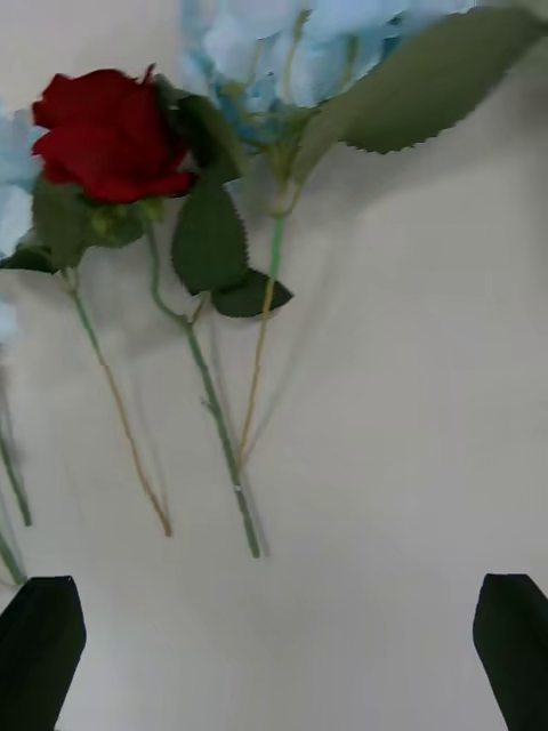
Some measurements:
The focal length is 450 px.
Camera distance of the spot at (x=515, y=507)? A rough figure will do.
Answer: 22 centimeters
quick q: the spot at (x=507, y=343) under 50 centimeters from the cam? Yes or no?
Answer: Yes
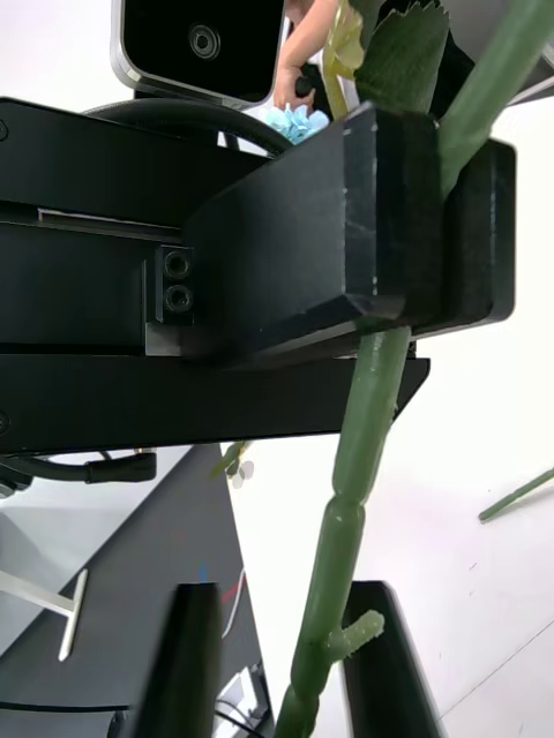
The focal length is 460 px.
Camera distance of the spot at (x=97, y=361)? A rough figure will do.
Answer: 9 centimeters
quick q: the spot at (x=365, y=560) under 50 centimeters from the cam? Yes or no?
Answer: Yes
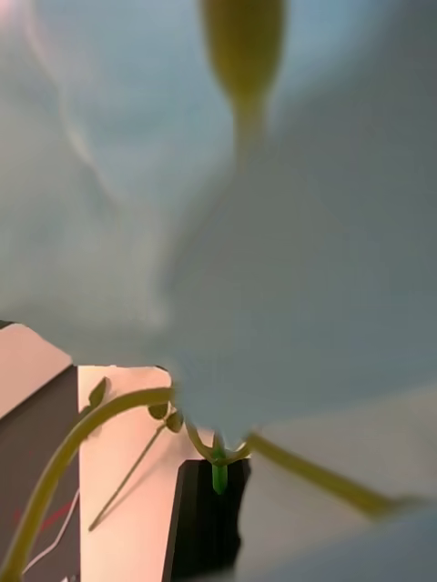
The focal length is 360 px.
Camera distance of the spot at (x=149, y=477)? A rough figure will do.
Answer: 52 centimeters
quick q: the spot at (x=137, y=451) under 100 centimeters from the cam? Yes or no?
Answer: Yes
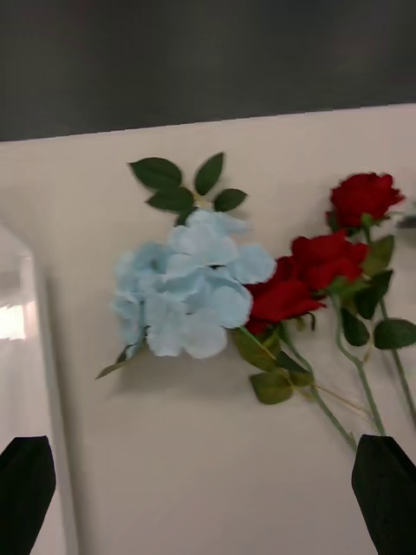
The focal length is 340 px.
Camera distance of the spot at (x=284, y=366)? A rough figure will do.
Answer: 33 centimeters
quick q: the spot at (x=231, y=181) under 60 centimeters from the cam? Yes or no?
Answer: Yes
